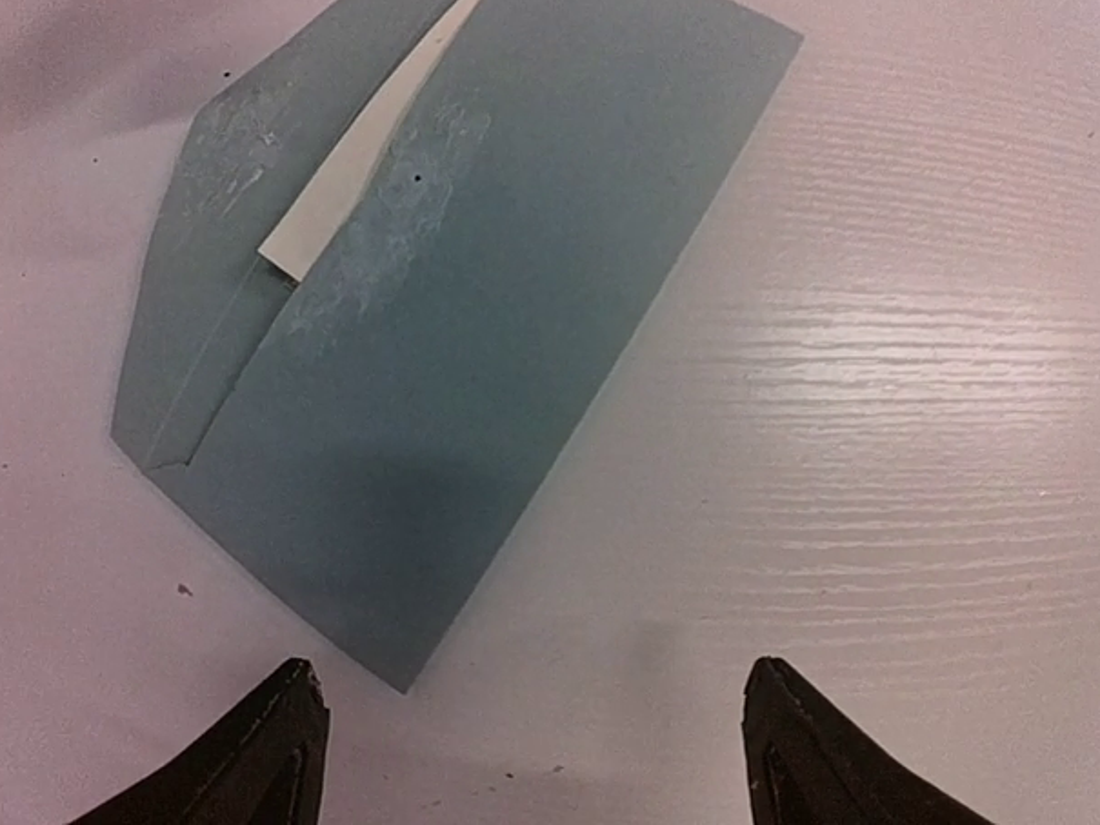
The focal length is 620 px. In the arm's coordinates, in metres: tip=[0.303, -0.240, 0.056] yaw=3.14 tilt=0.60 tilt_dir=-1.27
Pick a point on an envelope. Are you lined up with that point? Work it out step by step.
Envelope: pixel (360, 424)
Going straight down, the gripper lands at: (583, 615)
Offset right in the image: about -0.060 m
Offset up in the image: about 0.049 m
Image right, in the arm's axes = (cos(yaw), sin(yaw)) = (cos(3.14), sin(3.14)) = (-1.000, 0.002)
Image up, in the arm's axes = (-sin(yaw), cos(yaw)) = (-0.002, -1.000)
Move = offset right * image right + offset up * image up = -0.060 * (-1.000, 0.002) + 0.049 * (-0.002, -1.000) = (0.060, -0.049) m
Target = tip + move = (0.303, -0.240) + (0.060, -0.049) = (0.363, -0.289) m
Distance to move = sqrt(0.060^2 + (-0.049)^2) = 0.077 m
Lined up (within 0.02 m)? 0.077 >= 0.02, so no
